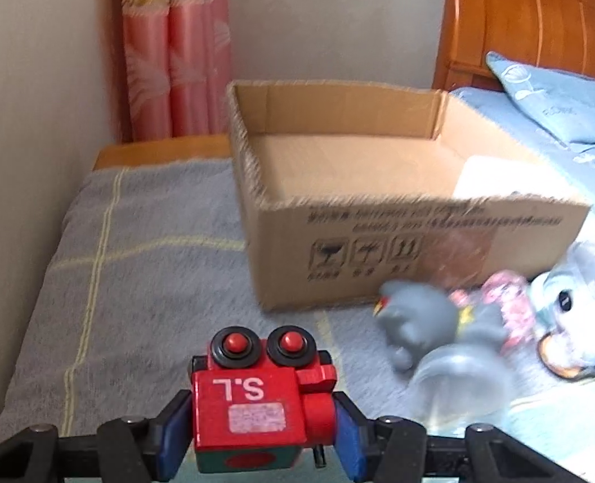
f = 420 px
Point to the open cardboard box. (381, 238)
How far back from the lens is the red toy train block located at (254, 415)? 120 millimeters
